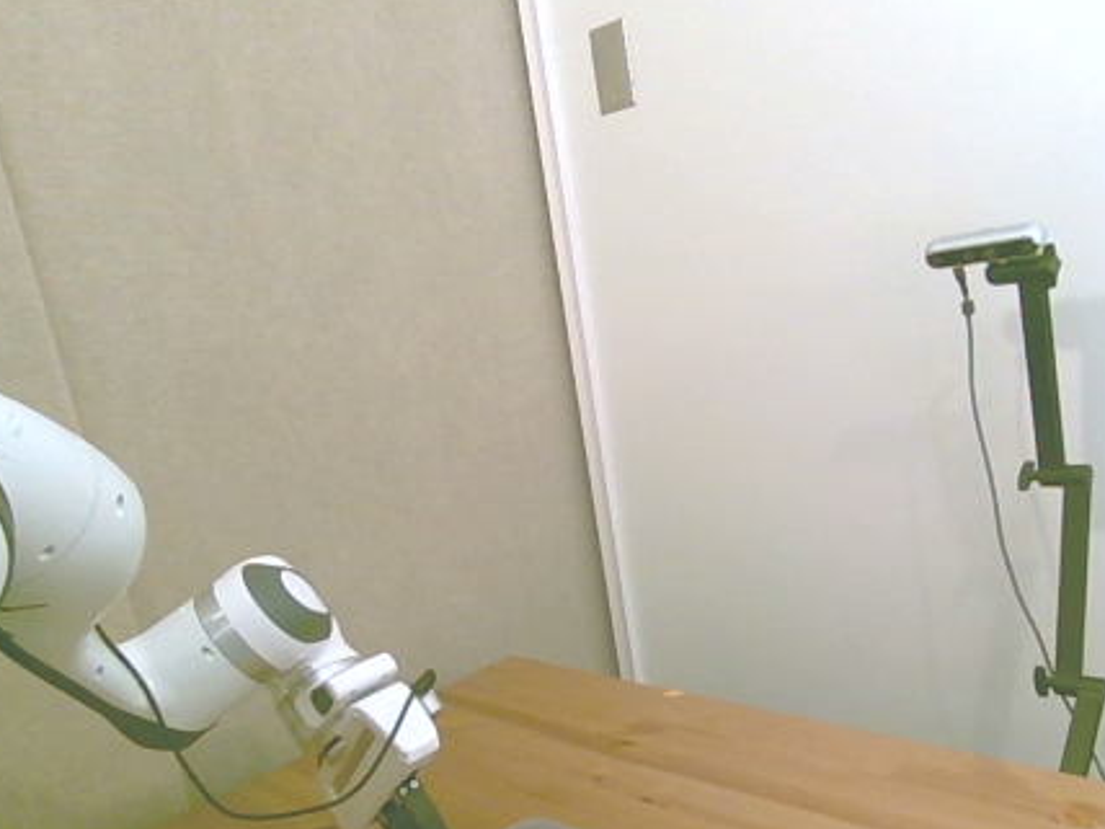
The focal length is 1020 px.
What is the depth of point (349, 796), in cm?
93.5
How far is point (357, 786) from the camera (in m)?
0.92
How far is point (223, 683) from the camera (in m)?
0.82
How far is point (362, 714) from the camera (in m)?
0.85
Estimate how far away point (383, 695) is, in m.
0.86
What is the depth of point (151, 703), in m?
0.81
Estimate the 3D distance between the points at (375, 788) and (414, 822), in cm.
4.7
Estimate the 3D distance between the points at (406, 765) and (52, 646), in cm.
28.0
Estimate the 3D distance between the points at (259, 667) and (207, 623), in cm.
5.3
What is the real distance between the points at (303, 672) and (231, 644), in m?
0.09
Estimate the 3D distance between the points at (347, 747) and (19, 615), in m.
0.32
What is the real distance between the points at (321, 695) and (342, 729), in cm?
3.5
